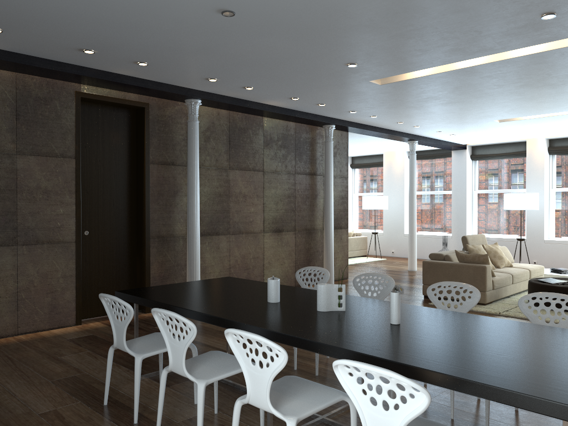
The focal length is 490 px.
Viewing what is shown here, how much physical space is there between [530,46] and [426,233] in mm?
9259

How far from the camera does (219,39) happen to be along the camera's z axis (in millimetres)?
4629

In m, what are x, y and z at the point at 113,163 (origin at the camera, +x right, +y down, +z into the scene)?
(-2.24, -0.65, 6.47)

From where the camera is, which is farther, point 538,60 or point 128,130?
point 128,130

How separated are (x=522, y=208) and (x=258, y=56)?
767 cm

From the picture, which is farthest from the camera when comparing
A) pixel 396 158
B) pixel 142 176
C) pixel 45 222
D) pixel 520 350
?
pixel 396 158

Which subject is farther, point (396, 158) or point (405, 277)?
point (396, 158)

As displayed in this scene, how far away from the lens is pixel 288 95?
691 cm

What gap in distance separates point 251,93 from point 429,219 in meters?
8.36

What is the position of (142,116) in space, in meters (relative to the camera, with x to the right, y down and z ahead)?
(-1.88, -1.29, 6.57)

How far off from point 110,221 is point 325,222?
388 centimetres

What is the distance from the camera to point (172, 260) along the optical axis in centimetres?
685

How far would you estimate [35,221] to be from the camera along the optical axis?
5.56 m

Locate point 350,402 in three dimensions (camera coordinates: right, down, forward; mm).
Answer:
(345, 979, 2536)

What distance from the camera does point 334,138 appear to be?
9390mm

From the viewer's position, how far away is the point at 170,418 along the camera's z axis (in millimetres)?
3303

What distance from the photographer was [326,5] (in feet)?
12.6

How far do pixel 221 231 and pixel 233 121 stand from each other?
171 cm

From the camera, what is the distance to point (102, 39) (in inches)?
182

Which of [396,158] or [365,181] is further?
[365,181]

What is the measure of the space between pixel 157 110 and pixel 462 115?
5.10 meters

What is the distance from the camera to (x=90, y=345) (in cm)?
506

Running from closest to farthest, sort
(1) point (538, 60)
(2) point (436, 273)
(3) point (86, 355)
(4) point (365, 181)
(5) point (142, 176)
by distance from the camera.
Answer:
1. (3) point (86, 355)
2. (1) point (538, 60)
3. (5) point (142, 176)
4. (2) point (436, 273)
5. (4) point (365, 181)
